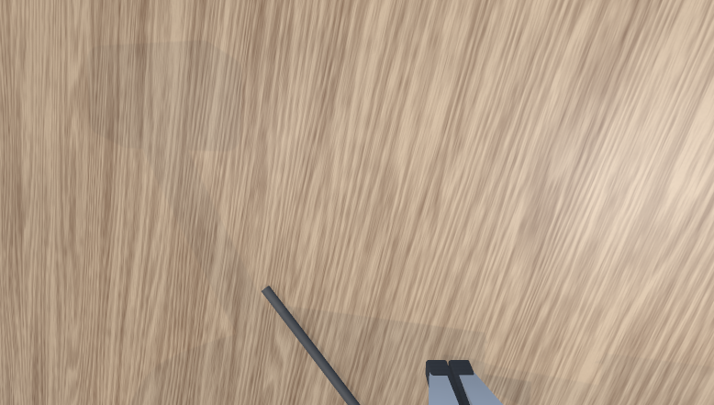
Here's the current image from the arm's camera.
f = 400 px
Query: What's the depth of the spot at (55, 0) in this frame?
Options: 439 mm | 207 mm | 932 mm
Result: 207 mm
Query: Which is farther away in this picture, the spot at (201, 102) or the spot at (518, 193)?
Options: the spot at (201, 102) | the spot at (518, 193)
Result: the spot at (201, 102)
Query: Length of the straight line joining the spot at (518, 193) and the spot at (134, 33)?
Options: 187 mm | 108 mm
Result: 187 mm
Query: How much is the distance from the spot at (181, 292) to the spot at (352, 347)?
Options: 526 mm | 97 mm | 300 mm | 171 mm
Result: 97 mm
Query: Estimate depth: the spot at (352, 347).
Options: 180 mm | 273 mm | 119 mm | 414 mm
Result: 180 mm
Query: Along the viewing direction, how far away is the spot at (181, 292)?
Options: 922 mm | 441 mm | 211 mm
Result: 211 mm
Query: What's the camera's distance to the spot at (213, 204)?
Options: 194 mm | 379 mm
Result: 194 mm
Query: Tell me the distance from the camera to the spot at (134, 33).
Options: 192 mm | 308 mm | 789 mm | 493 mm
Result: 192 mm
